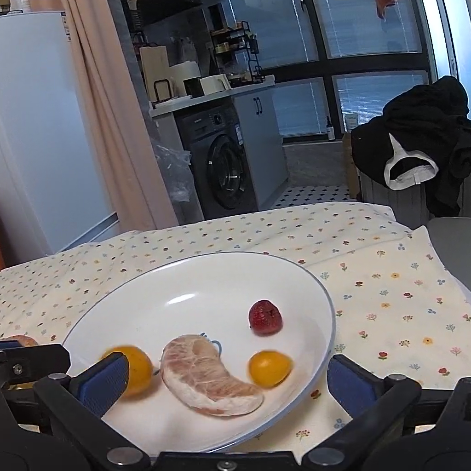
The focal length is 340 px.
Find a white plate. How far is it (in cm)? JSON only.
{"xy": [207, 294], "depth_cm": 30.4}
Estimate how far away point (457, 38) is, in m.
1.012
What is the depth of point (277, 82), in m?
2.422
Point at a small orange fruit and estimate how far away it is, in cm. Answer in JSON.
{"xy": [268, 366], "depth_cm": 20.7}
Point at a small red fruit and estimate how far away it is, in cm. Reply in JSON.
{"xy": [266, 321], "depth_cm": 24.7}
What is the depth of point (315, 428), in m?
0.181
